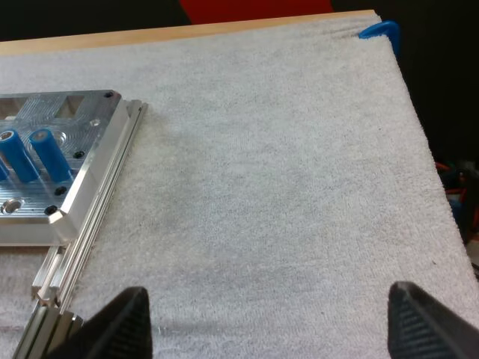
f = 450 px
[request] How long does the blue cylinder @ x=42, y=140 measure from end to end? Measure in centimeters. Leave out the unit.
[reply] 4.7
